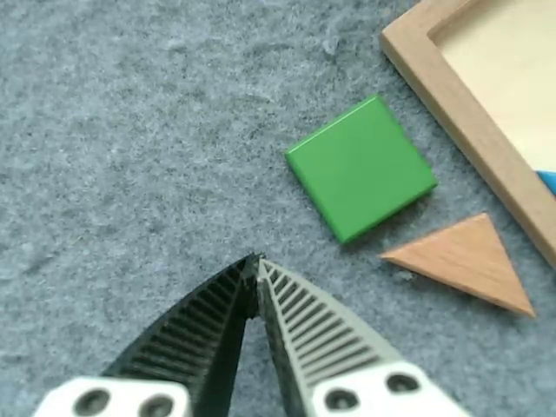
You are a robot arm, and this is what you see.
A grasp on the green square requires a jaw opening of about 0.035 meters.
The green square near [361, 168] and the square wooden tray near [460, 100] are 0.036 meters apart.
The range from the camera to the square wooden tray is 0.121 meters.
Looking through the camera, the wood triangle is about 0.117 meters away.
